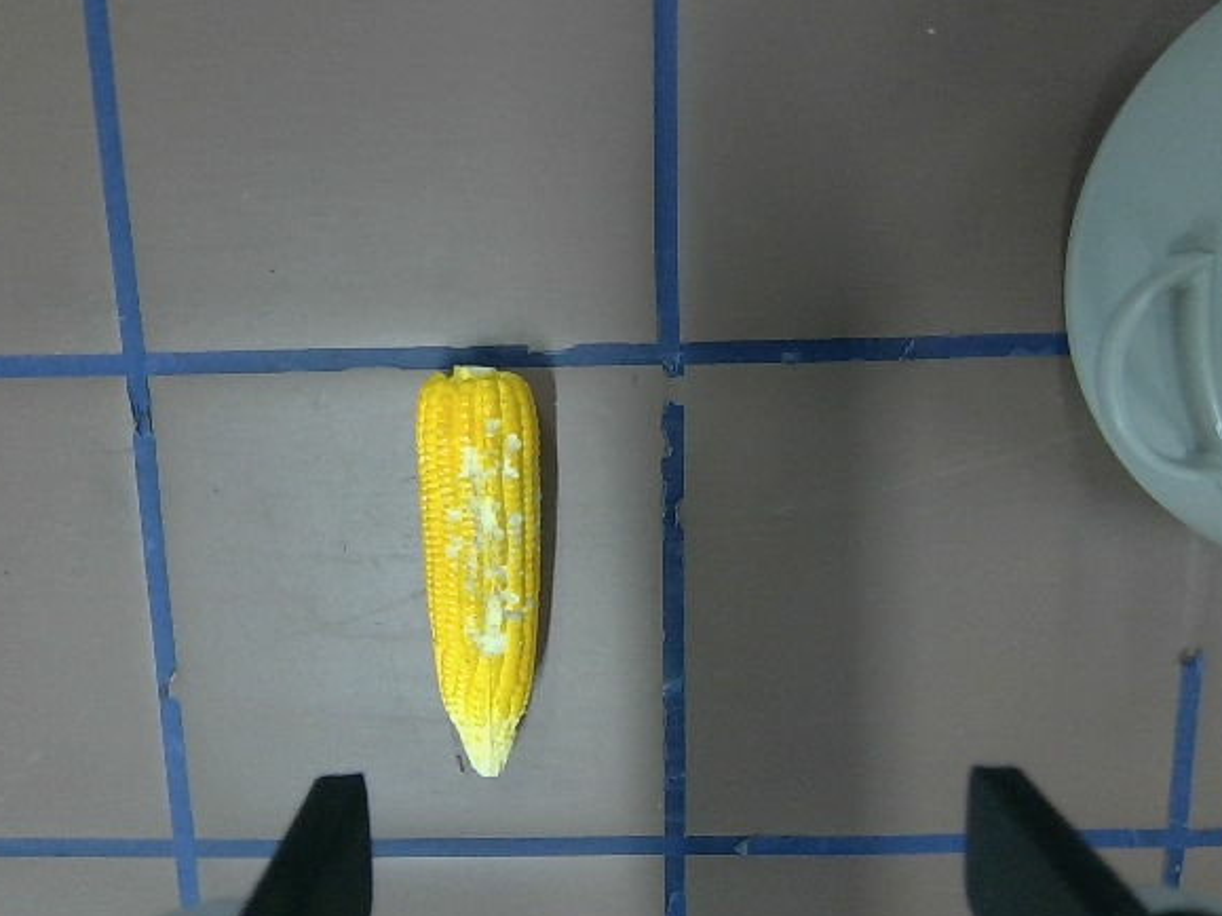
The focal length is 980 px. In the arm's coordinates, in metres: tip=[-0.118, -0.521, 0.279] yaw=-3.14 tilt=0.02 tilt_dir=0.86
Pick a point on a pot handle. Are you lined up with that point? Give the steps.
Pot handle: pixel (1185, 271)
Going straight down, the gripper lands at: (626, 486)
Error right in the picture ≈ 0.170 m
Error up in the picture ≈ 0.087 m
Picture right, in the arm's axes = (cos(yaw), sin(yaw)) = (cos(-3.14), sin(-3.14)) = (-1.000, -0.002)
Picture up, in the arm's axes = (-sin(yaw), cos(yaw)) = (0.002, -1.000)
Move = error right × picture right + error up × picture up = 0.170 × (-1.000, -0.002) + 0.087 × (0.002, -1.000) = (-0.170, -0.087) m
Goal = tip + move = (-0.118, -0.521) + (-0.170, -0.087) = (-0.288, -0.608) m
Distance to move = √((-0.170)² + (-0.087)²) = 0.191 m
Lined up (within 0.02 m)? 0.191 ≥ 0.02, so no
